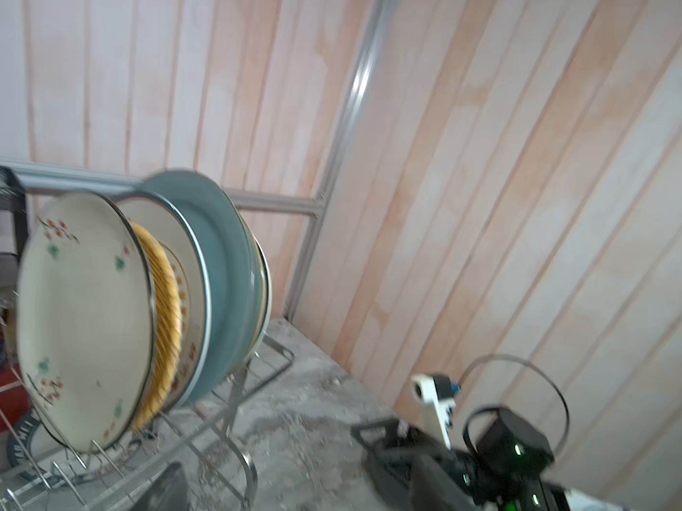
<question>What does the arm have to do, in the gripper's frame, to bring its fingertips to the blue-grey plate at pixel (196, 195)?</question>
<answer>Left 3.7 inches, up 0.9 inches, forward 10.2 inches</answer>
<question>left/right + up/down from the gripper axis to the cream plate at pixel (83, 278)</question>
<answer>Left 7.1 inches, down 1.1 inches</answer>
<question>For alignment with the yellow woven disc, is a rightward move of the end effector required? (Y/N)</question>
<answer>N</answer>
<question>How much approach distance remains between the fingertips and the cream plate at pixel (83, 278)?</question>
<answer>7.7 inches</answer>
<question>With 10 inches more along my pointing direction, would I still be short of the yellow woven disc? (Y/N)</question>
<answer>N</answer>
